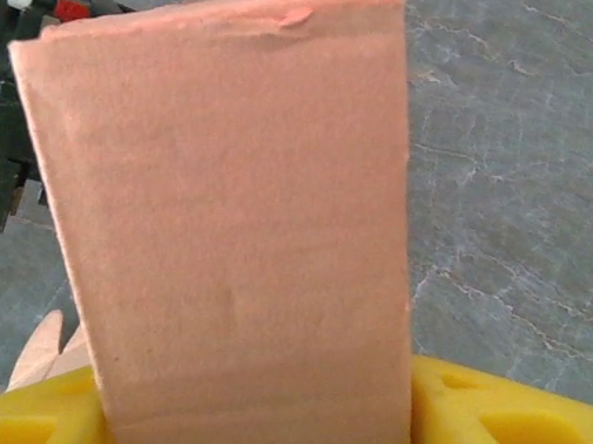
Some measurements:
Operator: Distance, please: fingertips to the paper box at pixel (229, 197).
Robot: Measured from the fingertips, the paper box at pixel (229, 197) is 4.5 centimeters away.
